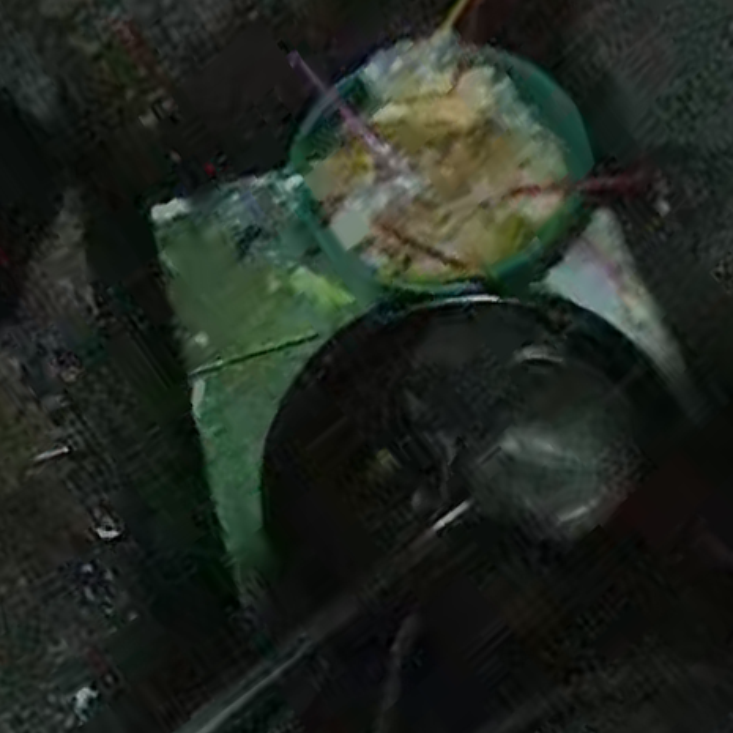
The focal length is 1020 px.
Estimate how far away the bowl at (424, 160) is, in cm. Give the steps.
Edges: (289, 160), (594, 160)
True span ~ 24.0 cm
Span in pixels = 594 - 289 = 305 px
Distance = focal length * true span / span in pixels = 1020 * 24.0 / 305 = 80.3 cm
